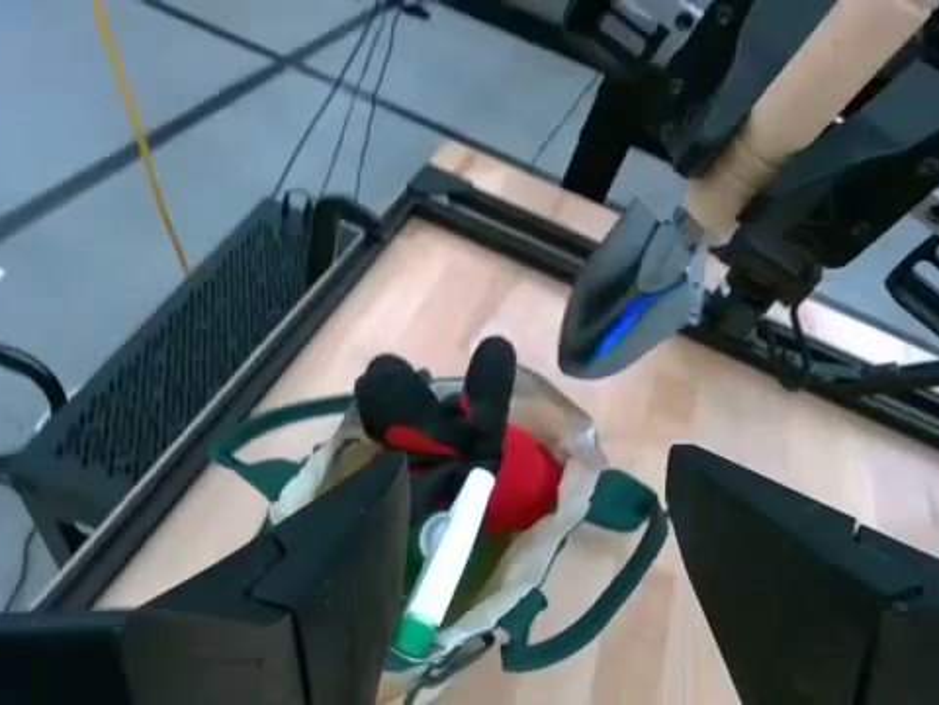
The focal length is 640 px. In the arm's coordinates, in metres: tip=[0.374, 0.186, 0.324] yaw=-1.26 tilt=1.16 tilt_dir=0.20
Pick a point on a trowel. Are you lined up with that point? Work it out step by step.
Trowel: at (638, 294)
Spot straight below the gripper: below the picture
Error right in the picture ≈ 0.054 m
Error up in the picture ≈ 0.102 m
Picture right, in the arm's axes = (cos(yaw), sin(yaw)) = (cos(-1.26), sin(-1.26)) = (0.306, -0.952)
Picture up, in the arm's axes = (-sin(yaw), cos(yaw)) = (0.952, 0.306)
Move = error right * picture right + error up * picture up = 0.054 * (0.306, -0.952) + 0.102 * (0.952, 0.306) = (0.114, -0.020) m
New position = tip + move = (0.374, 0.186) + (0.114, -0.020) = (0.488, 0.166) m
Length of the move = sqrt(0.114^2 + (-0.020)^2) = 0.116 m
Lined up (within 0.02 m)? 0.116 >= 0.02, so no
